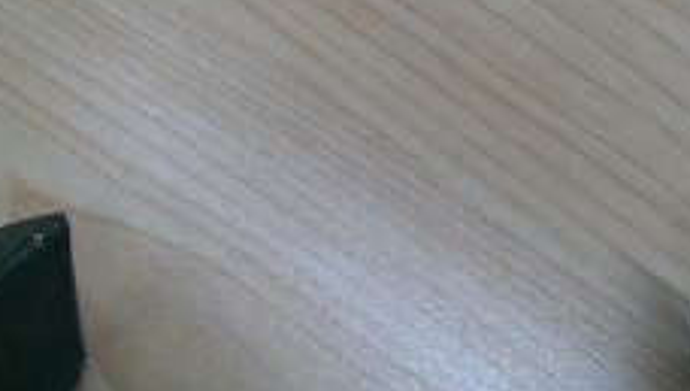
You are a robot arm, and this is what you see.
From the viewpoint of this shot, is the surface at (37, 125) under 5 cm away? (Y/N)

N.

Which is the closer of the two, the surface at (525, 46) or the surface at (210, 386)?

The surface at (210, 386).

how far away is the surface at (228, 313) from the surface at (104, 171)

Approximately 3.4 cm.

the depth at the surface at (228, 313)?

Approximately 10.1 cm.

